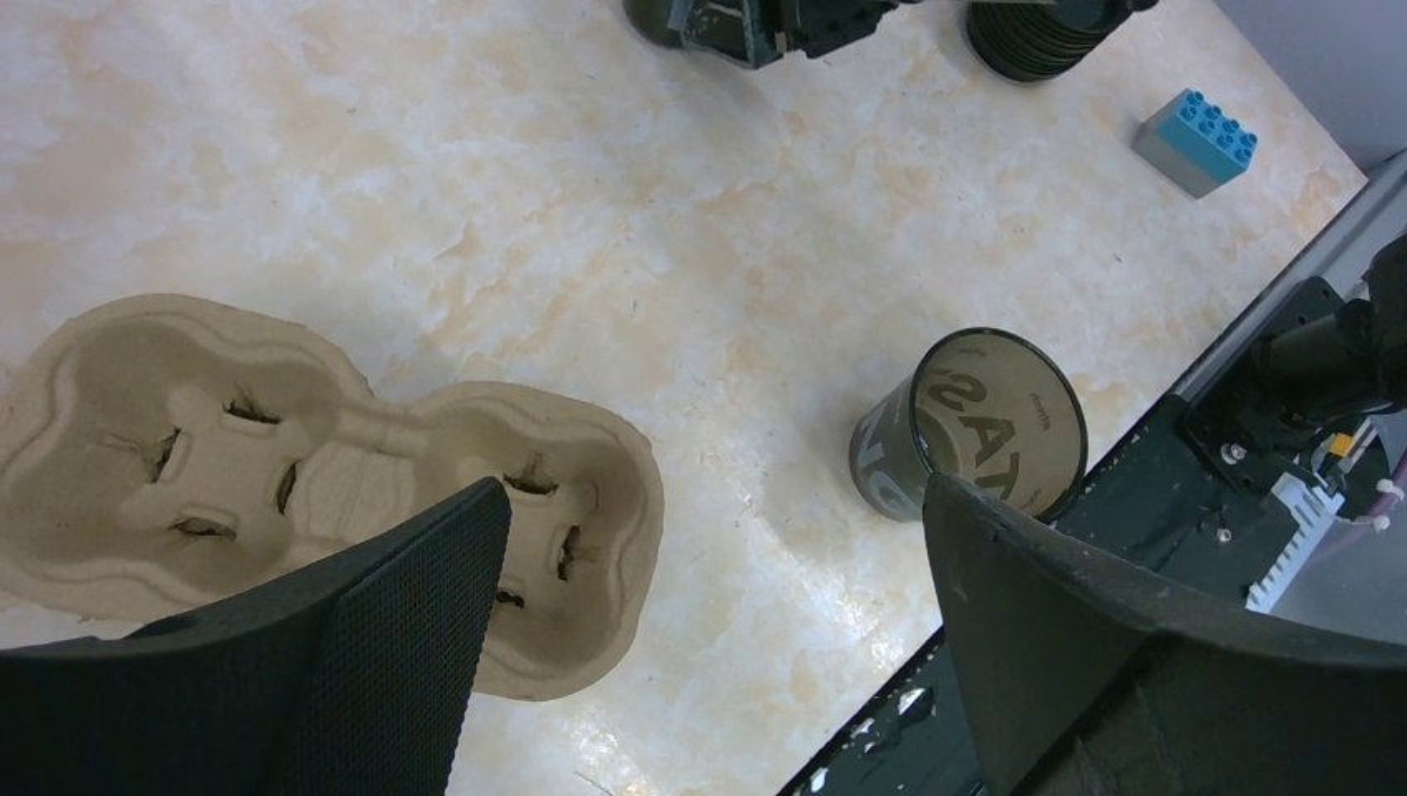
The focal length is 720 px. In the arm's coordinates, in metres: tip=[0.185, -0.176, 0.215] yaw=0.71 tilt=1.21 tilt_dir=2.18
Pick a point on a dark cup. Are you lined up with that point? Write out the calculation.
Dark cup: pixel (979, 422)
Where the gripper would land if it went straight down: (630, 558)
Error right in the image ≈ 0.186 m
Error up in the image ≈ 0.080 m
Image right, in the arm's axes = (cos(yaw), sin(yaw)) = (cos(0.71), sin(0.71)) = (0.758, 0.652)
Image up, in the arm's axes = (-sin(yaw), cos(yaw)) = (-0.652, 0.758)
Move = error right × image right + error up × image up = 0.186 × (0.758, 0.652) + 0.080 × (-0.652, 0.758) = (0.089, 0.182) m
New position = tip + move = (0.185, -0.176) + (0.089, 0.182) = (0.274, 0.006) m
Distance to move = √(0.089² + 0.182²) = 0.203 m
Lined up (within 0.02 m)? 0.203 ≥ 0.02, so no
